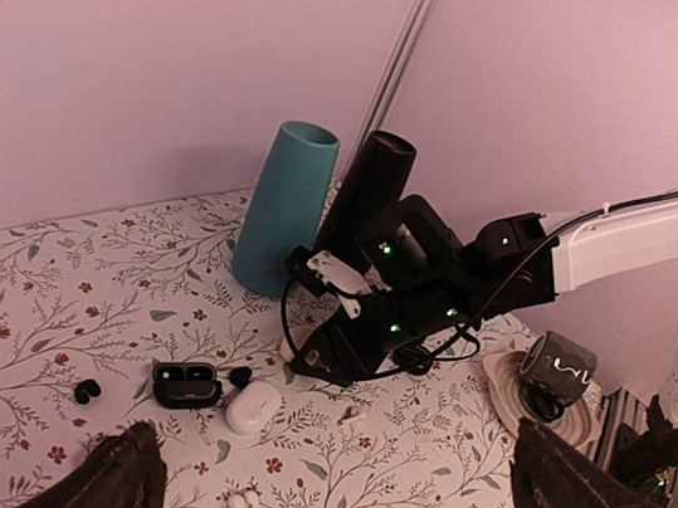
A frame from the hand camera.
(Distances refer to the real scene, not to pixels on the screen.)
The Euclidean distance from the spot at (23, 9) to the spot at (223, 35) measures 11.0 in.
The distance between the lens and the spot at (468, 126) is 30.5 in.
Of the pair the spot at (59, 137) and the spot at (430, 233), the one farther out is the spot at (59, 137).
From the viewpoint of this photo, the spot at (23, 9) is 12.4 in away.
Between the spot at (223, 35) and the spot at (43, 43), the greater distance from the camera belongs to the spot at (223, 35).
